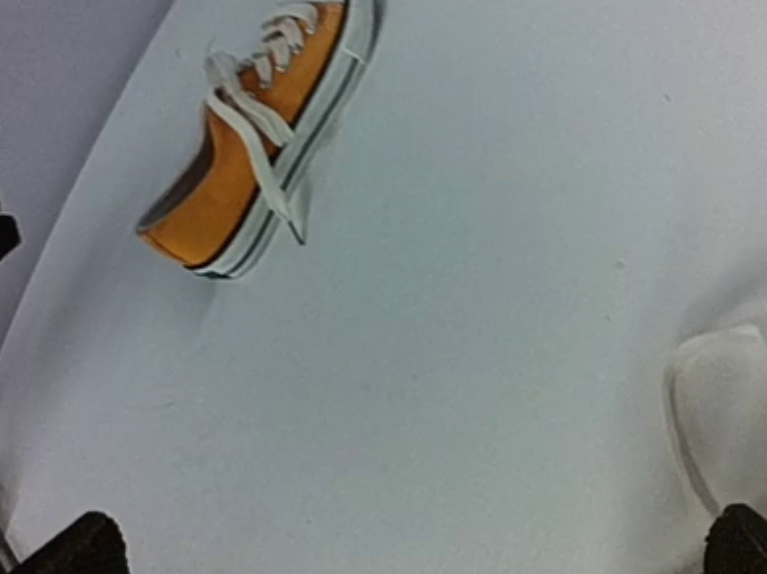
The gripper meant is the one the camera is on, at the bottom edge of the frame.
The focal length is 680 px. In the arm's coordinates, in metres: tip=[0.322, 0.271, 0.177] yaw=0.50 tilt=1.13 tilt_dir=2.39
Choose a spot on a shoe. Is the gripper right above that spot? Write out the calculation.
Shoe: pixel (271, 102)
Where the gripper would land: (683, 559)
Gap right in the image ≈ -0.205 m
Gap up in the image ≈ 0.291 m
Image right, in the arm's axes = (cos(yaw), sin(yaw)) = (cos(0.50), sin(0.50)) = (0.878, 0.479)
Image up, in the arm's axes = (-sin(yaw), cos(yaw)) = (-0.479, 0.878)
Move = gap right × image right + gap up × image up = -0.205 × (0.878, 0.479) + 0.291 × (-0.479, 0.878) = (-0.319, 0.157) m
Target = tip + move = (0.322, 0.271) + (-0.319, 0.157) = (0.003, 0.428) m
Length of the move = √((-0.319)² + 0.157²) = 0.356 m
Lined up (within 0.02 m)? 0.356 ≥ 0.02, so no
